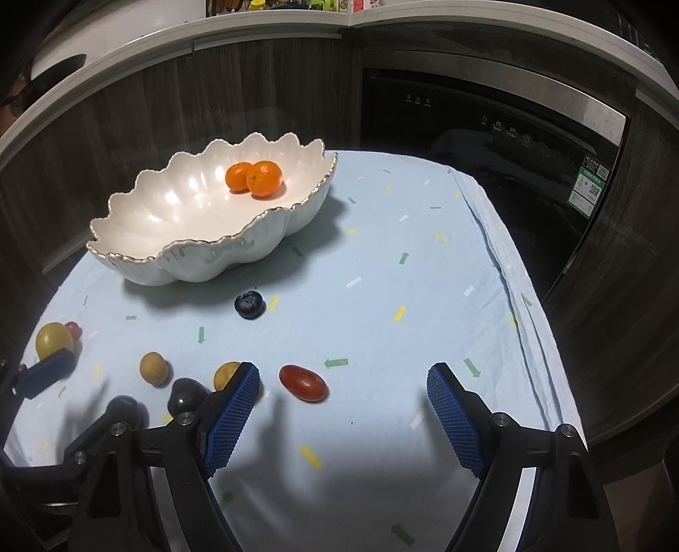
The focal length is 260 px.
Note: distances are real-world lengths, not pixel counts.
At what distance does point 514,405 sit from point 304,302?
169 millimetres

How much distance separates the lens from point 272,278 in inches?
8.49

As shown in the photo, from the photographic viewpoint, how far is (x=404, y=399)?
0.144m

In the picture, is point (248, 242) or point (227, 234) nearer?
point (248, 242)

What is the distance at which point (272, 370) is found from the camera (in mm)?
159

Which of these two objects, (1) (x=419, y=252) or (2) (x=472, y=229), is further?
(2) (x=472, y=229)

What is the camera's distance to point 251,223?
156 millimetres

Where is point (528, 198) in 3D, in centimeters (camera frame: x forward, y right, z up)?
(32.8, 30.2, 15.3)

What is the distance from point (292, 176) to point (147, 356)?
0.850ft

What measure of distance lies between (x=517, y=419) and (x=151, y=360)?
0.245 meters

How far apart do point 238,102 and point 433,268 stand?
1.859ft

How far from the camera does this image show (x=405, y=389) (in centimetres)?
14.9

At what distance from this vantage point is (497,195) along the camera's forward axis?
0.386 m

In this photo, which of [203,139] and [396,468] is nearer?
[396,468]

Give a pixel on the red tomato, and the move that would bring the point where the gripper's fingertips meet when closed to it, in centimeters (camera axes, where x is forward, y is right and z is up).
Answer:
(302,382), offset (1.1, -2.4, -1.5)

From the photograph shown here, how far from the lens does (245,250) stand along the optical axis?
17.7cm

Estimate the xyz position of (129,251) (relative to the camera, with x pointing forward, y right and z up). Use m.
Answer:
(0.213, -0.234, 0.045)

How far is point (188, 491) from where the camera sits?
0.042 meters
